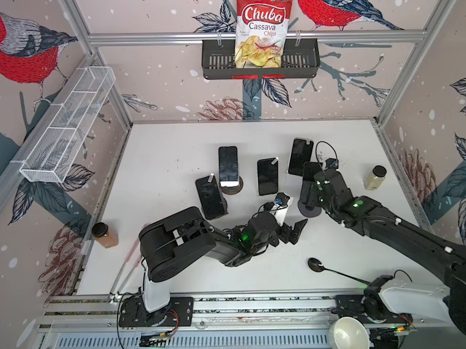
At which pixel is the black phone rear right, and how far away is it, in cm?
(298, 159), 97.6 cm
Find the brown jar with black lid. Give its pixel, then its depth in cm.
(100, 230), 80.3 cm
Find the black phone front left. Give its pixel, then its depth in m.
(211, 200), 0.901 m
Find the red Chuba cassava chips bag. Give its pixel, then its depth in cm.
(262, 17), 84.4 cm
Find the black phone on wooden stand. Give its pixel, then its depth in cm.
(228, 156), 96.1 cm
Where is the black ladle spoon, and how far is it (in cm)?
(315, 264), 81.0 cm
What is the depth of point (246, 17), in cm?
84.6
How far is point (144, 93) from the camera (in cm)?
116.8
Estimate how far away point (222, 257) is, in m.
0.615
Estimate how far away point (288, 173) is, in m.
0.992
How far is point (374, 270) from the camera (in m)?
0.816
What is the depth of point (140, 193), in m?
1.013
